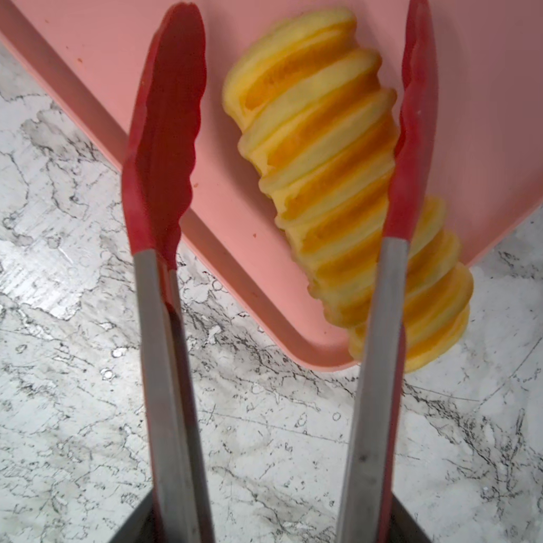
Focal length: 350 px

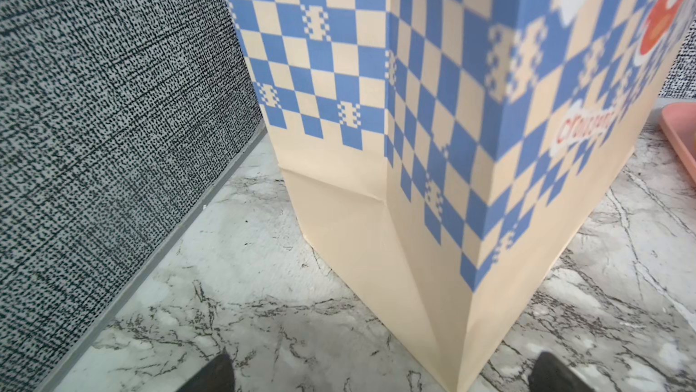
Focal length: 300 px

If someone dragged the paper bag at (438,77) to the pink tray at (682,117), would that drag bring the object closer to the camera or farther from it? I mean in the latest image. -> farther
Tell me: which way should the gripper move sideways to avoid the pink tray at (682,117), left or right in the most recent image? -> left
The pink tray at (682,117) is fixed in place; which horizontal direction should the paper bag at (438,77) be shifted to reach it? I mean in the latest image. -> right
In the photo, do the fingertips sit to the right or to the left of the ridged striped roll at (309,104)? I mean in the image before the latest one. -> left
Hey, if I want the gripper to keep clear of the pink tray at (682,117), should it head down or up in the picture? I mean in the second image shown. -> down
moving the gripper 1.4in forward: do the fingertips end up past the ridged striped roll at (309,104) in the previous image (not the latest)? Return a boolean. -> False
